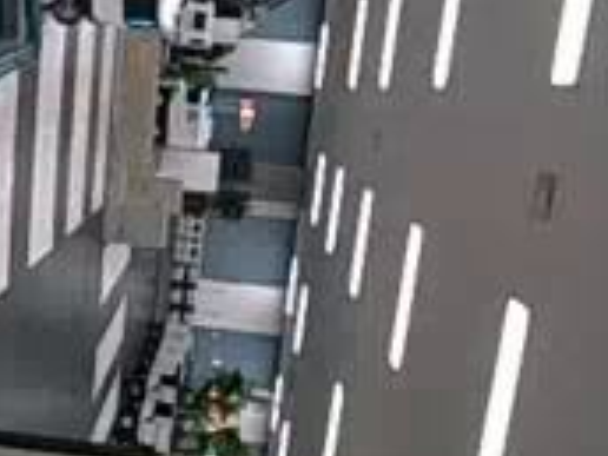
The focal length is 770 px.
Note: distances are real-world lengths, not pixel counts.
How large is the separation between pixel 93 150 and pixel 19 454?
10.219ft

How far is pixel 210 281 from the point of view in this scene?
12.101 meters

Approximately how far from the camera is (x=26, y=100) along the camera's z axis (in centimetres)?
364.4

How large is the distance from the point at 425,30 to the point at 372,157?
6.057 ft

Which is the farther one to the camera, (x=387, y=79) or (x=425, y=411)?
(x=387, y=79)

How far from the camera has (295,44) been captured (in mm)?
11965

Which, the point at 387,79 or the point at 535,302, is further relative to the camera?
the point at 387,79

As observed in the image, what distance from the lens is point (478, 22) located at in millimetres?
5855

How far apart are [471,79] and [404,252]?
1.820 metres

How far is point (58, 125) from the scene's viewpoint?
4.409 meters

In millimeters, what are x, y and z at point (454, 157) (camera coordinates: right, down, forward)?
(1058, -518, 6001)

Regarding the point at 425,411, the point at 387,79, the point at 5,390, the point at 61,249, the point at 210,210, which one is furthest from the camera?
the point at 210,210

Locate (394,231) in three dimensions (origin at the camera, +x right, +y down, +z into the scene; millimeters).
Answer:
(801, 36, 7575)

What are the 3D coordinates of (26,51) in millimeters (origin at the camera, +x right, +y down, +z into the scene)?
(-171, -110, 452)

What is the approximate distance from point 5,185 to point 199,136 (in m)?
6.105

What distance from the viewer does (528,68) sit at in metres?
4.785

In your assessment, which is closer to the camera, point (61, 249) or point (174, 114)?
point (61, 249)

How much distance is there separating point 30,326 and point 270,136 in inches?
321.59

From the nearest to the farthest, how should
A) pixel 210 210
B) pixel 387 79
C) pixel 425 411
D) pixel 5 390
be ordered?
pixel 5 390
pixel 425 411
pixel 387 79
pixel 210 210

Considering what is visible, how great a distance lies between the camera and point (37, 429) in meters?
4.707

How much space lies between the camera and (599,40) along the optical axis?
155.71 inches

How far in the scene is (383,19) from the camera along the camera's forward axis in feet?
29.461

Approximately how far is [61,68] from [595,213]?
2.874m
